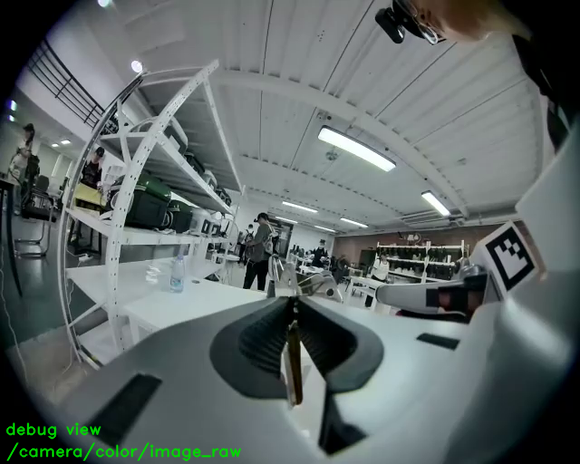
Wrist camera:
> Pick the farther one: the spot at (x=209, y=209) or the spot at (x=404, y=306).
That would be the spot at (x=209, y=209).
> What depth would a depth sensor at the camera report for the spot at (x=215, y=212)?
Its depth is about 2.10 m.
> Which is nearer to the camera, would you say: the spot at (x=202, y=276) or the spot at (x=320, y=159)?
The closer one is the spot at (x=202, y=276).
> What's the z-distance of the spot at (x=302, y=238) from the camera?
Estimated at 4.98 m.
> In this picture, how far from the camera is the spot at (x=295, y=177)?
Estimated at 3.17 m.
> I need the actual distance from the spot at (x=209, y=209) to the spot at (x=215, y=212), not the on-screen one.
0.10 m or so.
